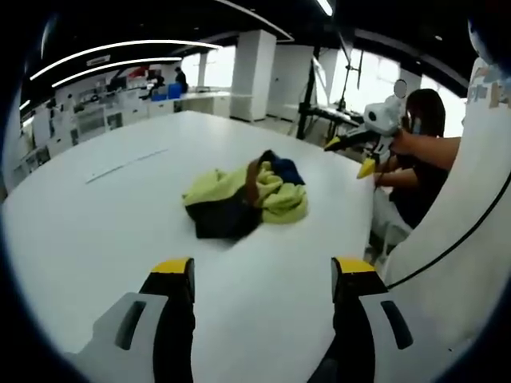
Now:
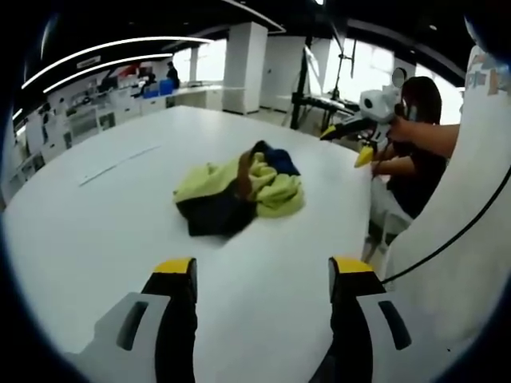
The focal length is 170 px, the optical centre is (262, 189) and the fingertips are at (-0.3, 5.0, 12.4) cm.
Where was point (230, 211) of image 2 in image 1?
[237, 217]
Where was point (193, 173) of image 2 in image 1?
[202, 178]
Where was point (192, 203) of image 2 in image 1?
[201, 206]
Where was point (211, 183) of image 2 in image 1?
[220, 188]
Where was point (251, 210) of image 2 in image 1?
[257, 216]
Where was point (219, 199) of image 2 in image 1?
[227, 204]
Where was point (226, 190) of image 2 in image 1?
[234, 196]
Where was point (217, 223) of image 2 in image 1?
[225, 227]
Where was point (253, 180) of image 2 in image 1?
[260, 188]
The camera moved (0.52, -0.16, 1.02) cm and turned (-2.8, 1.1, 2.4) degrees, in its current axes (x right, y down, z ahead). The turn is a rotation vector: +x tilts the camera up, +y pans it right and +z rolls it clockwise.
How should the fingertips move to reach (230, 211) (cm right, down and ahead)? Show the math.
Same point in image 1: (237, 217)
Lens distortion: small
Without the rotation = (237, 217) rotated by (2.8, -1.1, -2.4) degrees = (235, 210)
Shift in x = 235 - 230 = 5 px, too small to triangulate
Depth by eye ≈ 22.6 cm
Right of the camera ≈ -4.4 cm
Down from the camera ≈ 3.1 cm
Offset = (right, down, depth) - fingertips = (-4.4, 3.1, 22.6) - (-0.3, 5.0, 12.4) = (-4.1, -1.9, 10.2) cm
If I closed now, would that point be between the fingertips? no
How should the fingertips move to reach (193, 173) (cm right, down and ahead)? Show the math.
Same point in image 1: (202, 178)
Lens distortion: small
Without the rotation = (202, 178) rotated by (2.8, -1.1, -2.4) degrees = (197, 172)
Shift in x = 197 - 193 = 4 px, too small to triangulate
Depth by eye ≈ 26.8 cm
Right of the camera ≈ -11.5 cm
Down from the camera ≈ -2.6 cm
Offset = (right, down, depth) - fingertips = (-11.5, -2.6, 26.8) - (-0.3, 5.0, 12.4) = (-11.2, -7.6, 14.4) cm
If I closed now, would that point be between the fingertips? no
